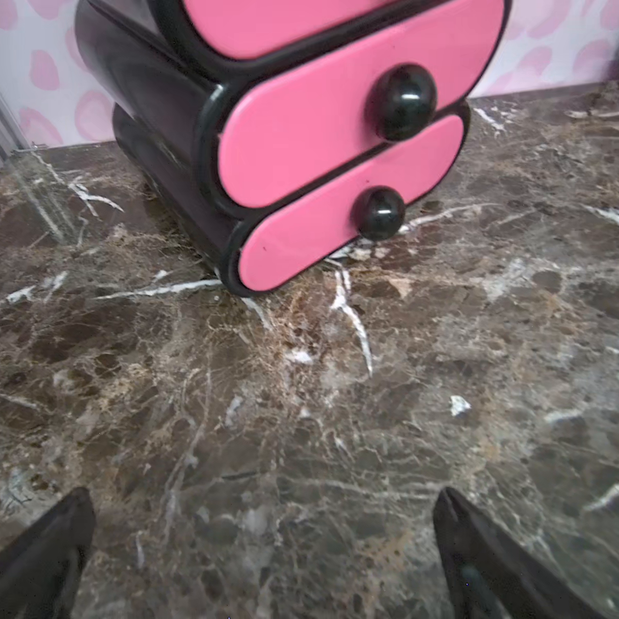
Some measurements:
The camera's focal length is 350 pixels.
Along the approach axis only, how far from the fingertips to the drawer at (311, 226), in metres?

Close to 0.136 metres.

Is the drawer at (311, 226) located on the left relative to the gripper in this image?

Nope.

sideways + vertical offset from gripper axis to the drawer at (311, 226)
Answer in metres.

It's 0.029 metres right and 0.038 metres up.

